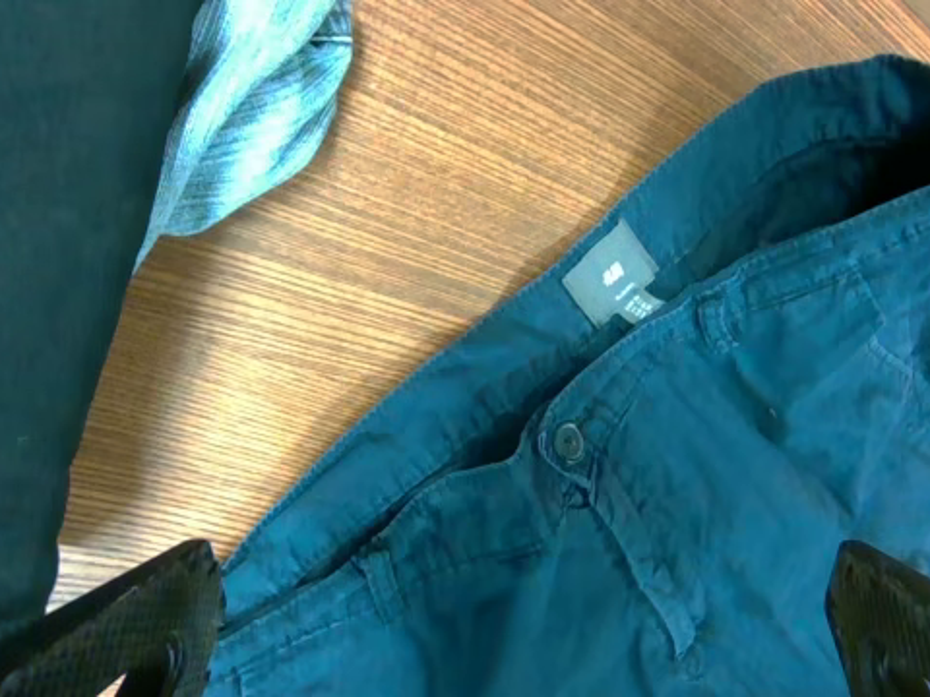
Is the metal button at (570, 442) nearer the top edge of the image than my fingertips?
yes
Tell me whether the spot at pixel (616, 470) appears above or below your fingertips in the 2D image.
above
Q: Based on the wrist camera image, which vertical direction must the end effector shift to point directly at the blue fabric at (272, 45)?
up
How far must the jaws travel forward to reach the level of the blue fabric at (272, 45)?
123 millimeters
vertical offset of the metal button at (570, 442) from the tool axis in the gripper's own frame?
down 63 millimeters
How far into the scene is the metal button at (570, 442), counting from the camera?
237 millimeters
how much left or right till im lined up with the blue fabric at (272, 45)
left 71 millimeters
